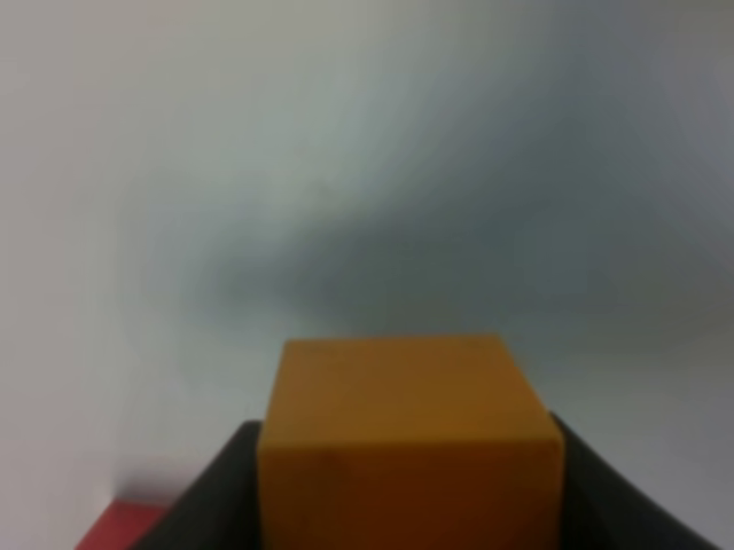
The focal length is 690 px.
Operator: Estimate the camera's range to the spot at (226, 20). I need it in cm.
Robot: 17 centimeters from the camera.
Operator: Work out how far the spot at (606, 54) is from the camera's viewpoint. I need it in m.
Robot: Its depth is about 0.16 meters.
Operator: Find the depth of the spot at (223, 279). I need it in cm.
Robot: Somewhere near 18 centimeters.
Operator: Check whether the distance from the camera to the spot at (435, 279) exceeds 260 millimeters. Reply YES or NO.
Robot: NO
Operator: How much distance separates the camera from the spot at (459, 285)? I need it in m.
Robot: I'd say 0.17 meters.
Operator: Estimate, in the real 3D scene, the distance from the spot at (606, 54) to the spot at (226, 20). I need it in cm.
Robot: Somewhere around 9 centimeters.
